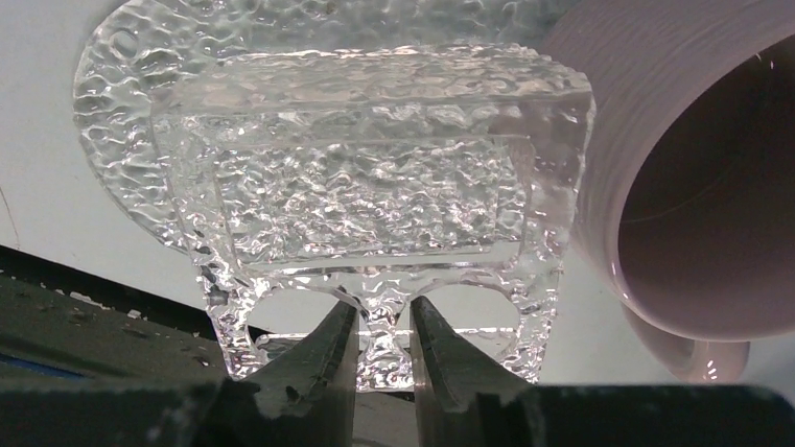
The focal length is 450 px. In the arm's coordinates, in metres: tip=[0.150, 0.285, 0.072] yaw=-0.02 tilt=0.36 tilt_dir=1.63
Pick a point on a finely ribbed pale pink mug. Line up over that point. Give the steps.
Finely ribbed pale pink mug: pixel (700, 227)
Spot straight below the gripper: (384, 304)
Offset right in the picture ≈ 0.116 m
Offset up in the picture ≈ 0.015 m
Picture right, in the arm's axes = (cos(yaw), sin(yaw)) = (cos(-0.02), sin(-0.02)) = (1.000, -0.020)
Picture up, in the arm's axes = (-sin(yaw), cos(yaw)) = (0.020, 1.000)
Move = offset right × picture right + offset up × picture up = 0.116 × (1.000, -0.020) + 0.015 × (0.020, 1.000) = (0.116, 0.013) m
New position = tip + move = (0.150, 0.285) + (0.116, 0.013) = (0.266, 0.298) m
Length of the move = √(0.116² + 0.013²) = 0.117 m
Lined up already (within 0.02 m)? 0.117 ≥ 0.02, so no
